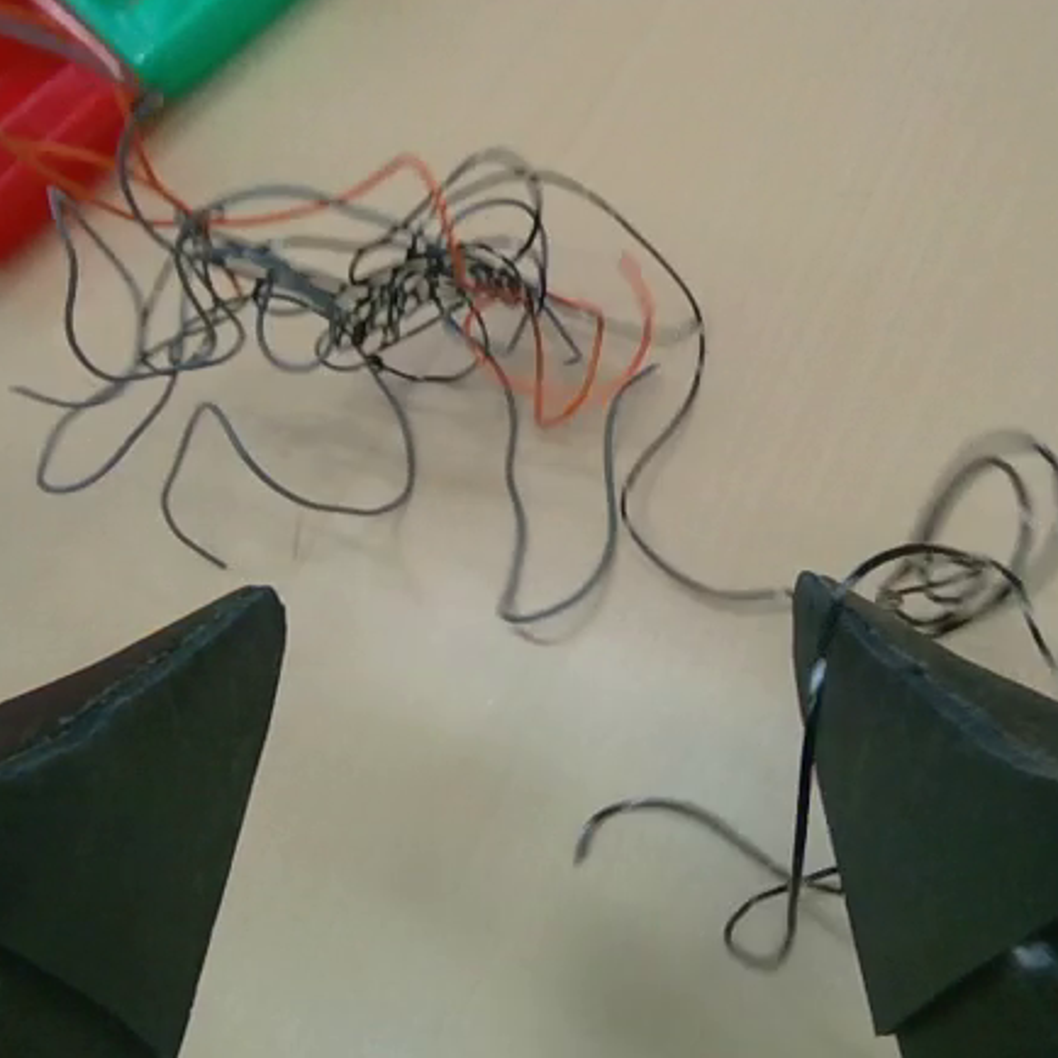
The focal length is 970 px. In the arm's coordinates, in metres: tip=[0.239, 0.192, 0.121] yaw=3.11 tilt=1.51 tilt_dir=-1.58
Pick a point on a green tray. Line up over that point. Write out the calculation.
Green tray: pixel (176, 10)
Spot straight below the gripper: (686, 797)
Gap right in the picture ≈ -0.191 m
Gap up in the picture ≈ 0.355 m
Picture right, in the arm's axes = (cos(yaw), sin(yaw)) = (cos(3.11), sin(3.11)) = (-1.000, 0.032)
Picture up, in the arm's axes = (-sin(yaw), cos(yaw)) = (-0.032, -1.000)
Move = gap right × picture right + gap up × picture up = -0.191 × (-1.000, 0.032) + 0.355 × (-0.032, -1.000) = (0.180, -0.361) m
Target = tip + move = (0.239, 0.192) + (0.180, -0.361) = (0.419, -0.169) m
Length of the move = √(0.180² + (-0.361)²) = 0.403 m
Lined up to begin with (within 0.02 m)? 0.403 ≥ 0.02, so no
